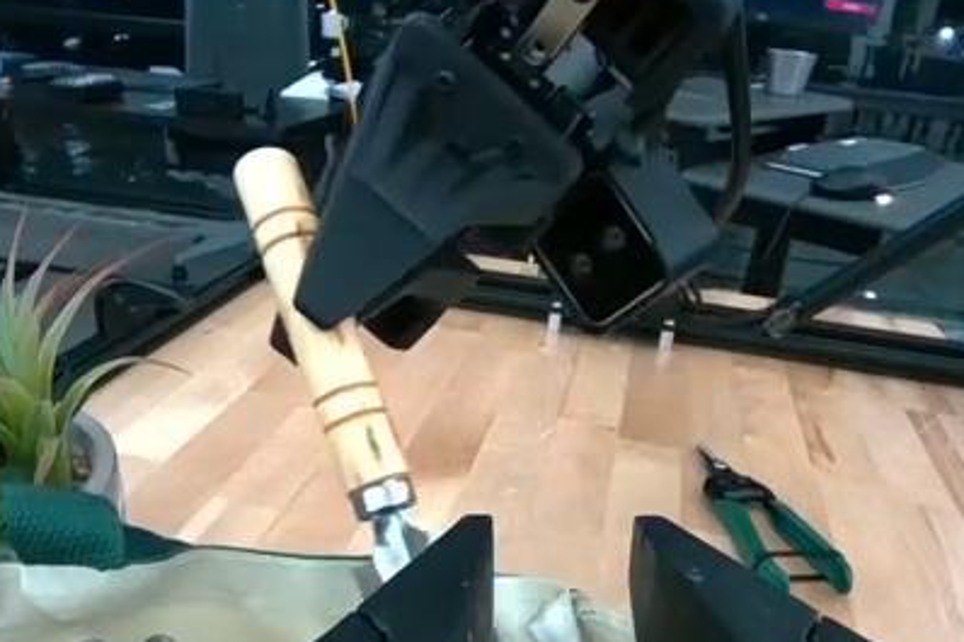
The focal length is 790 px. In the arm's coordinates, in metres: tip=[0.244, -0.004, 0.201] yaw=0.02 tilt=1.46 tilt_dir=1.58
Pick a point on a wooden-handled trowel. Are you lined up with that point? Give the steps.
Wooden-handled trowel: pixel (325, 342)
Going straight down, the gripper lands: below the picture
Offset right in the picture ~ -0.047 m
Offset up in the picture ~ 0.086 m
Picture right, in the arm's axes = (cos(yaw), sin(yaw)) = (cos(0.02), sin(0.02)) = (1.000, 0.020)
Picture up, in the arm's axes = (-sin(yaw), cos(yaw)) = (-0.020, 1.000)
Move = offset right * picture right + offset up * picture up = -0.047 * (1.000, 0.020) + 0.086 * (-0.020, 1.000) = (-0.049, 0.085) m
New position = tip + move = (0.244, -0.004) + (-0.049, 0.085) = (0.195, 0.081) m
Distance to move = sqrt((-0.049)**2 + 0.085**2) = 0.098 m
Lined up (within 0.02 m)? 0.098 >= 0.02, so no
